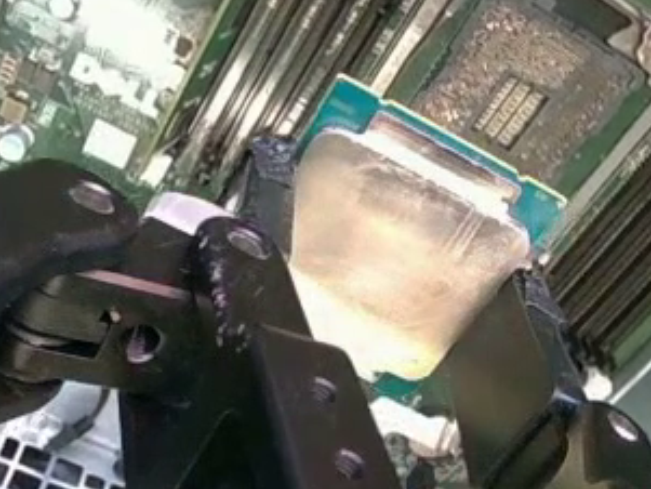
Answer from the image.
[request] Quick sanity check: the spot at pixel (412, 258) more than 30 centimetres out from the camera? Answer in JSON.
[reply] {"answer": false}
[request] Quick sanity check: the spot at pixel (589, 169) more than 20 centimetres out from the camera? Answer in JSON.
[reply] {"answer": true}
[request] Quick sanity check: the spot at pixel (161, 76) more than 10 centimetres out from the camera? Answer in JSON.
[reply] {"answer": true}
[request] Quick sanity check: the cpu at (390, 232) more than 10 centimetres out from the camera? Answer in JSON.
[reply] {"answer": true}
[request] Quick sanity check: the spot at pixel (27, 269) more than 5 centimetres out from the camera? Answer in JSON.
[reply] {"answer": true}
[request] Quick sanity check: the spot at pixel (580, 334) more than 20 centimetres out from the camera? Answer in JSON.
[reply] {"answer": true}
